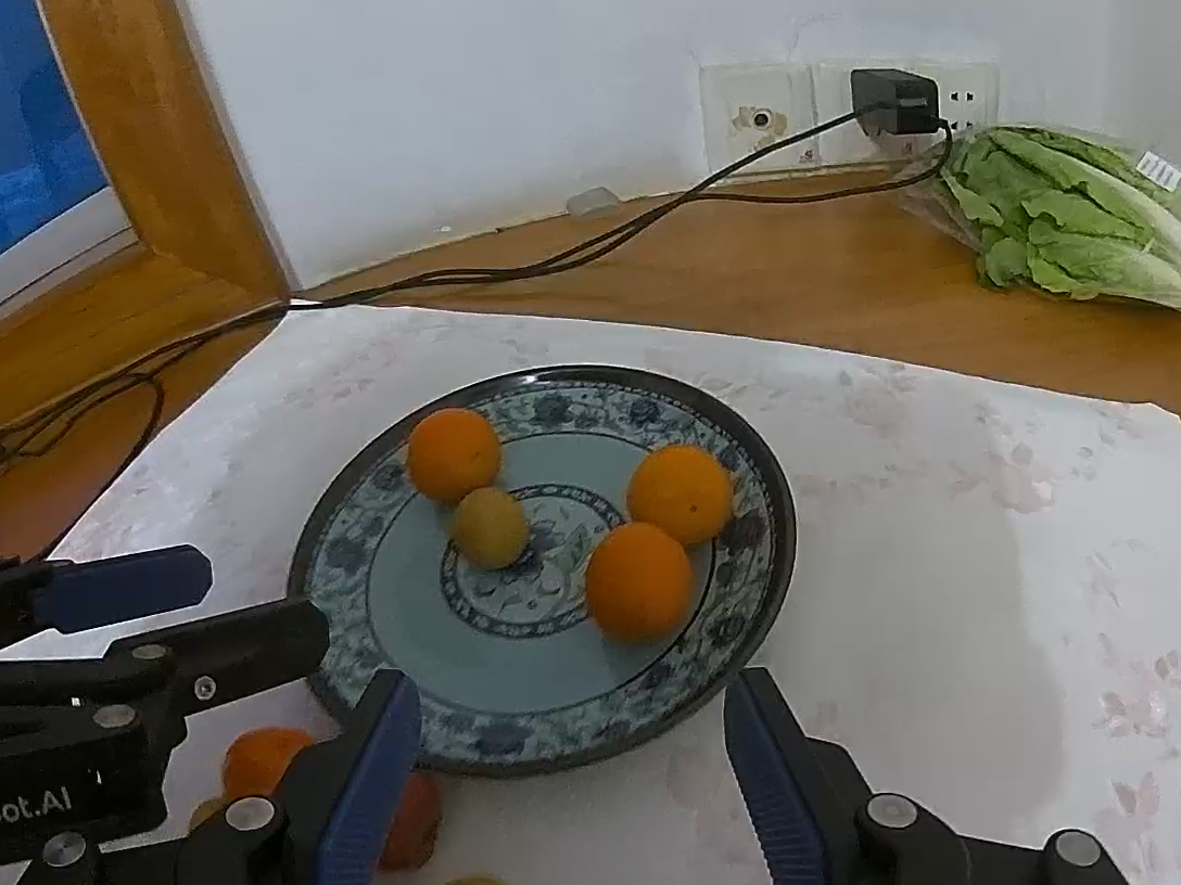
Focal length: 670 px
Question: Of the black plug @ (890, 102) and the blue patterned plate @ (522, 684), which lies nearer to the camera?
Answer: The blue patterned plate, I think.

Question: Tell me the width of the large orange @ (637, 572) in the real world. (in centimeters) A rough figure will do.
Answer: I'd estimate 3 centimeters.

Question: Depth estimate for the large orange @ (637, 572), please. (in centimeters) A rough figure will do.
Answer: Depth: 19 centimeters.

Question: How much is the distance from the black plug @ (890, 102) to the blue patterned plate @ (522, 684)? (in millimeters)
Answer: ~417 millimeters

